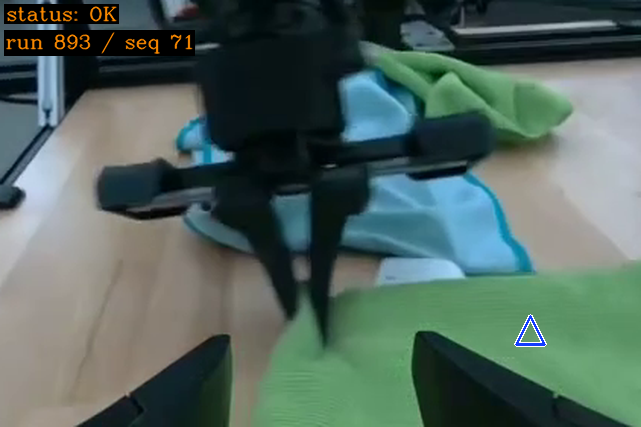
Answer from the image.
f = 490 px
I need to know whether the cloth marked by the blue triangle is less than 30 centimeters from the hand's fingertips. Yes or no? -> yes
